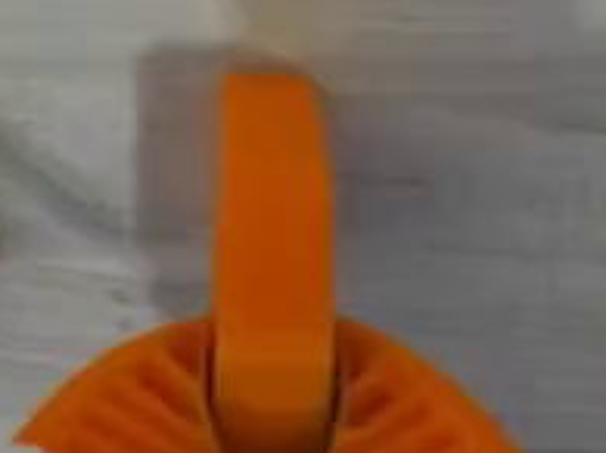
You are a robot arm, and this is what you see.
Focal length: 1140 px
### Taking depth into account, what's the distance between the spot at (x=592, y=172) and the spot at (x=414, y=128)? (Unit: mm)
I get 40 millimetres.

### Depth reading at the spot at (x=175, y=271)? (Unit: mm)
Around 262 millimetres.

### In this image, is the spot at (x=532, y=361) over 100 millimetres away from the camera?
yes

